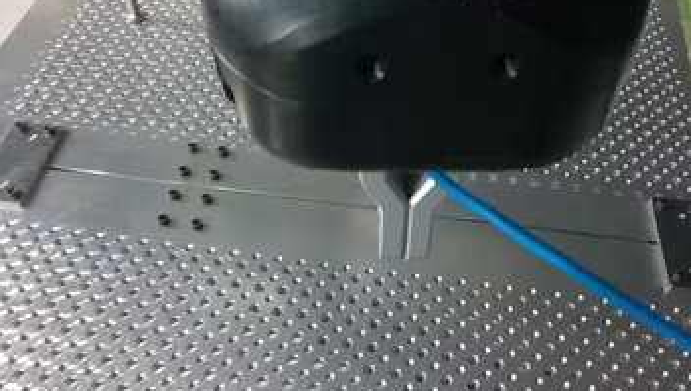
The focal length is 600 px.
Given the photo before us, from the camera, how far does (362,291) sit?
0.506 metres

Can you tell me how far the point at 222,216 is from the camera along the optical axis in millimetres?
550

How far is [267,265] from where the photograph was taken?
519mm

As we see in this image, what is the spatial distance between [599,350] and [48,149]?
1.741 ft

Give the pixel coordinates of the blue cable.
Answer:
(577,279)

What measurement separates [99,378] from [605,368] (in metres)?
0.389

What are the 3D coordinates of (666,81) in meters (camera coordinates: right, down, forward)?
(0.365, -0.129, 0.681)

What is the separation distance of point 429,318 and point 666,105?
1.263ft

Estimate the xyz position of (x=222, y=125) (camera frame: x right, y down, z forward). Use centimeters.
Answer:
(-12.7, -7.2, 62.2)

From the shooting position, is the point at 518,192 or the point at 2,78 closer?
the point at 518,192

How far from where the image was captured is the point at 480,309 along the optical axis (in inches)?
19.51

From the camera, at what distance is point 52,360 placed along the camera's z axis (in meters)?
0.461

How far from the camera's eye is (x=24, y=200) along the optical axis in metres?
0.555

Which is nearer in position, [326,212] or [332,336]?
[332,336]

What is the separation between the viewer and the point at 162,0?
0.752m

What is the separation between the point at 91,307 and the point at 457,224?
320mm

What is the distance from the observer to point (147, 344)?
18.55 inches
